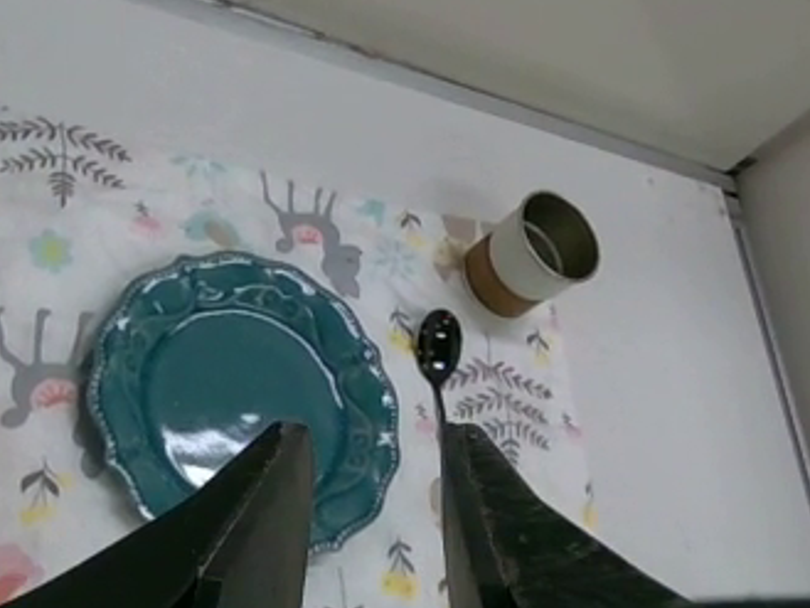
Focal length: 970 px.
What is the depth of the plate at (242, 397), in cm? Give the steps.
Real size ~ 20.4 cm
Opposite edges: (82, 363), (396, 423)
Size in pixels = sqrt((396 - 82)**2 + (423 - 363)**2) = 320 px
Depth = focal length * real size / size in pixels = 970 * 20.4 / 320 = 61.8 cm
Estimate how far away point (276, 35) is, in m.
0.757
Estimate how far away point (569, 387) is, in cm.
77.4
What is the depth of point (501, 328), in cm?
75.7
